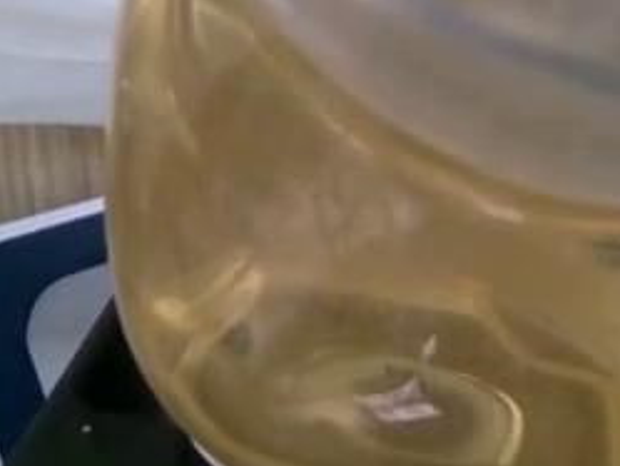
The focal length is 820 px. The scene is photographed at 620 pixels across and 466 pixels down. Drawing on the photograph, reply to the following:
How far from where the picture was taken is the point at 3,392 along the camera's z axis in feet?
0.59

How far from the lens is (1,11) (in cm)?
16.9

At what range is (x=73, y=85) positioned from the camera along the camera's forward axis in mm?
210

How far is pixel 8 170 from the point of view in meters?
0.23

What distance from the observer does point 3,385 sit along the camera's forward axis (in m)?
0.18

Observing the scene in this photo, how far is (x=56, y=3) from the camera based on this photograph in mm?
170

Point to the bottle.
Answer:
(544,255)
